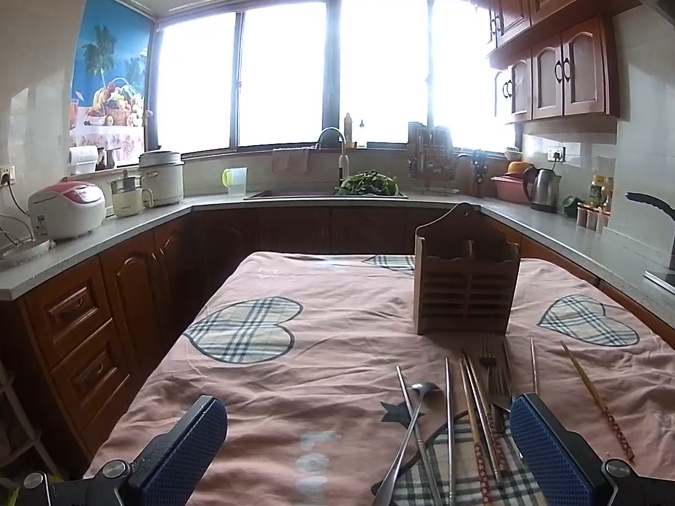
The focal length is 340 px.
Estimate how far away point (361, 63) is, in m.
1.910
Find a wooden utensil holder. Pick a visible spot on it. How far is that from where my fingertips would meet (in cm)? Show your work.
Where the fingertips would meet: at (365, 387), depth ~ 13.1 cm
Wooden utensil holder: at (467, 265), depth ~ 45.1 cm
Ahead = object depth - fingertip depth = 45.1 - 13.1 = 32.0 cm
Right of the fingertips ~ 13.8 cm
Down from the fingertips ~ -7.8 cm
Distance = sqrt(ahead**2 + right**2 + down**2) = sqrt(32.0**2 + 13.8**2 + (-7.8)**2) = 35.7 cm
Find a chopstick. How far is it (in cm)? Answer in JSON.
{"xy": [603, 408], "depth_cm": 30.8}
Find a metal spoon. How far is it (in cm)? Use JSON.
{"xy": [383, 496], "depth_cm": 23.9}
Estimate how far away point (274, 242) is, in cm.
158.3
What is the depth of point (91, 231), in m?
1.023
